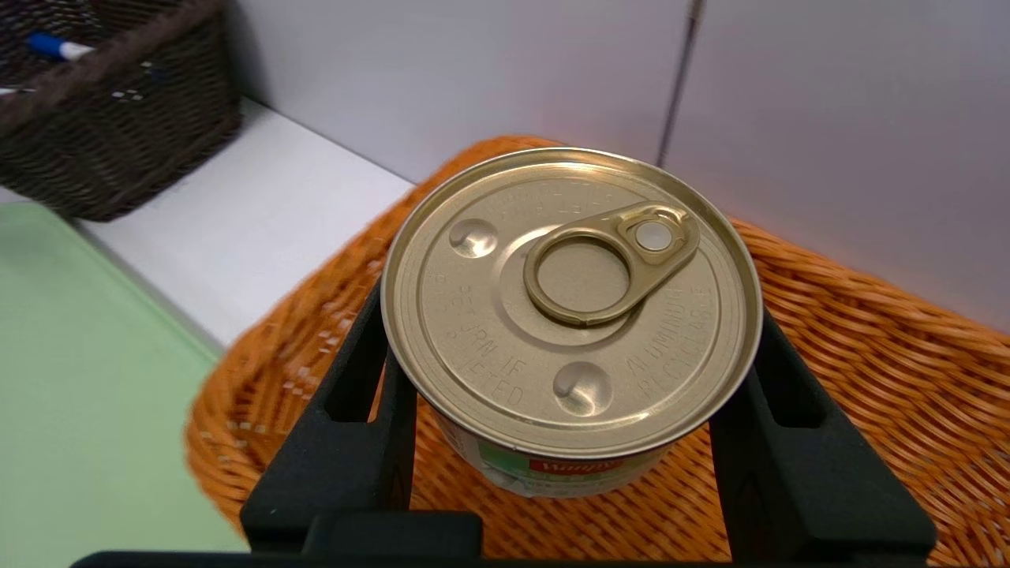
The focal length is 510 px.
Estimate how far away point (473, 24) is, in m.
0.25
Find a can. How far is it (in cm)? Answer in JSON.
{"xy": [573, 289], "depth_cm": 9.1}
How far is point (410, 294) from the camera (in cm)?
9.3
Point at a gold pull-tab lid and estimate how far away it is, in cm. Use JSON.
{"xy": [647, 231], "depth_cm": 9.5}
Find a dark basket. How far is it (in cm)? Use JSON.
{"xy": [124, 115], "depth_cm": 31.9}
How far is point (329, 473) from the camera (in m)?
0.07
